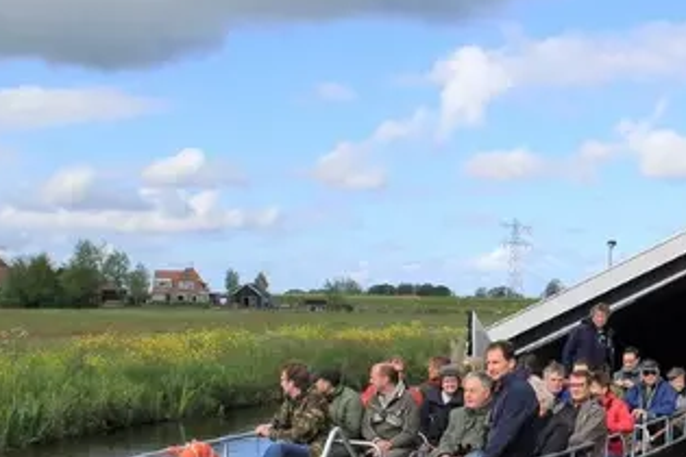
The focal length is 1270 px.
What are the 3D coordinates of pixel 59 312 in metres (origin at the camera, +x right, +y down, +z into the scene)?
(-17.13, 5.24, 79.75)

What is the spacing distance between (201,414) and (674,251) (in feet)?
42.3

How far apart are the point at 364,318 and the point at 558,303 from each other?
179 ft

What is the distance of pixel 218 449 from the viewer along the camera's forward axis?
11.9m

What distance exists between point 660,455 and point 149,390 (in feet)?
42.8

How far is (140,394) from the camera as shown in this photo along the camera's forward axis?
80.1 ft

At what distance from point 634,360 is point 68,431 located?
10010mm

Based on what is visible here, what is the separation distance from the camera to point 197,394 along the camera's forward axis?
26444 millimetres

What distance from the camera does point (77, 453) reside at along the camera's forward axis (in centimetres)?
1995

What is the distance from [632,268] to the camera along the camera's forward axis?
1634 centimetres

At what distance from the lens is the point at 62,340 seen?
37086 mm

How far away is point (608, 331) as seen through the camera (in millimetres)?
21975

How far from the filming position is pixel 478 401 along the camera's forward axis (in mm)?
11118

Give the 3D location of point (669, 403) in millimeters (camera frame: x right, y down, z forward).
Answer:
(4217, 2257, 15938)

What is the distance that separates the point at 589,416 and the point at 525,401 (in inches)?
69.7

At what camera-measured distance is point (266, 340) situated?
40679 millimetres

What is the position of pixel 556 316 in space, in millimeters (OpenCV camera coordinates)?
(2876, 1184, 16895)

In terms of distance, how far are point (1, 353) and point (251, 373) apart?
5.64 metres
